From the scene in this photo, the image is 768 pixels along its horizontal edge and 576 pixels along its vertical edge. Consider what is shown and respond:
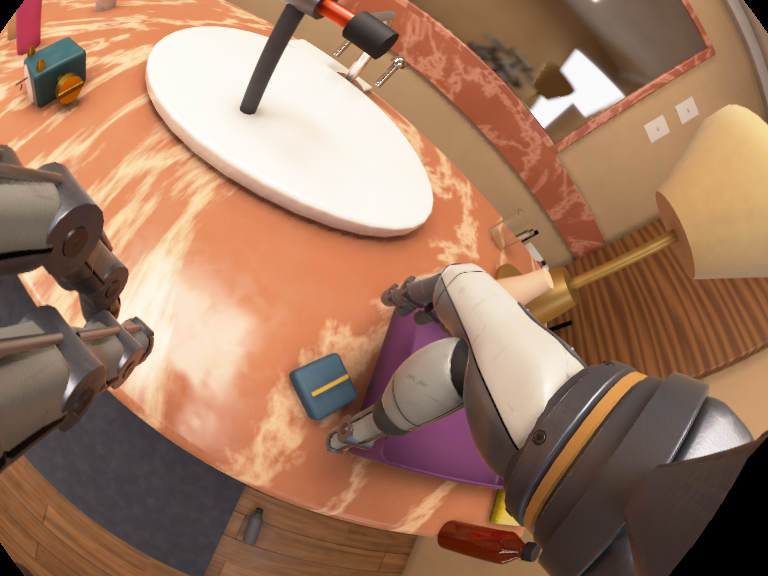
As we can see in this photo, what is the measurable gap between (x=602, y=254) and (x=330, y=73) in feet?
5.119

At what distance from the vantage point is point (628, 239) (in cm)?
108.7

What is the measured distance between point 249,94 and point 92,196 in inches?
8.45

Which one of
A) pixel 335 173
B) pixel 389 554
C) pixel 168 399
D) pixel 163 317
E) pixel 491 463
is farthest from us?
pixel 389 554

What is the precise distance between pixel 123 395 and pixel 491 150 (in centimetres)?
147.6

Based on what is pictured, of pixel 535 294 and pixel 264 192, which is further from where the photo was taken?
pixel 535 294

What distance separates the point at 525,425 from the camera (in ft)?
0.198

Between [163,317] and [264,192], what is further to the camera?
[264,192]

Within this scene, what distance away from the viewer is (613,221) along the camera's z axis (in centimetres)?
113.0

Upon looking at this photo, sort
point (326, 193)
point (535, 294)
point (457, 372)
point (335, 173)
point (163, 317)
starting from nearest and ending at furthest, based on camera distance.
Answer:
point (457, 372)
point (163, 317)
point (326, 193)
point (335, 173)
point (535, 294)

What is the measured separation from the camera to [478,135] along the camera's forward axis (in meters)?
1.142

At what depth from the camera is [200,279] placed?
0.218m

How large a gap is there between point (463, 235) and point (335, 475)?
18.26 inches

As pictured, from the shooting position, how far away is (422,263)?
1.361ft

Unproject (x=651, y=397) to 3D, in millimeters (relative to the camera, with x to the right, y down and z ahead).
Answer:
(61, 25, 38)

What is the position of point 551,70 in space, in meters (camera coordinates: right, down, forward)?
(0.710, -0.922, 0.766)

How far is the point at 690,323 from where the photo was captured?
1.967 feet

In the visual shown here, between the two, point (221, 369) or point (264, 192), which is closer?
point (221, 369)

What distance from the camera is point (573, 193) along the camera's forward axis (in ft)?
3.695

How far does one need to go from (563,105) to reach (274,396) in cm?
141.7

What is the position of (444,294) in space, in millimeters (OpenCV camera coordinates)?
(28, 3, 124)

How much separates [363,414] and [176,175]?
30.4 cm

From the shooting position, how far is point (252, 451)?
0.626ft
